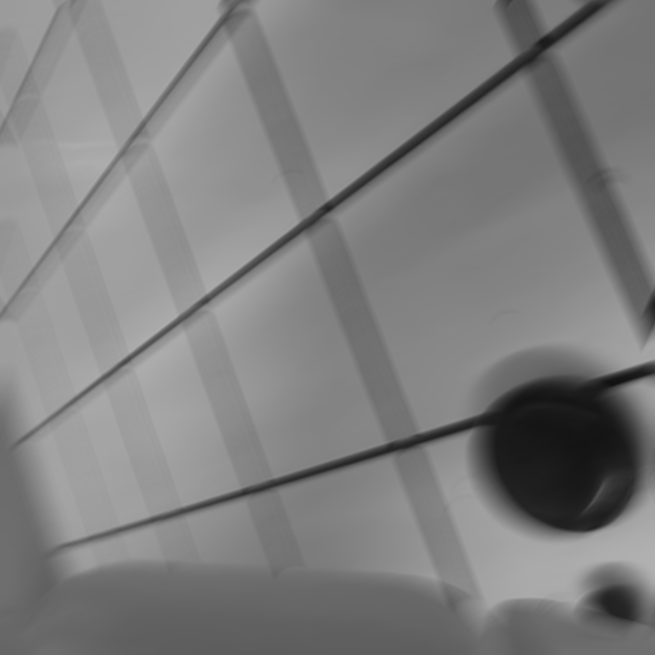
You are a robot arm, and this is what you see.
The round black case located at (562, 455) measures 0.049 metres across.
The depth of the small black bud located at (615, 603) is 0.204 metres.
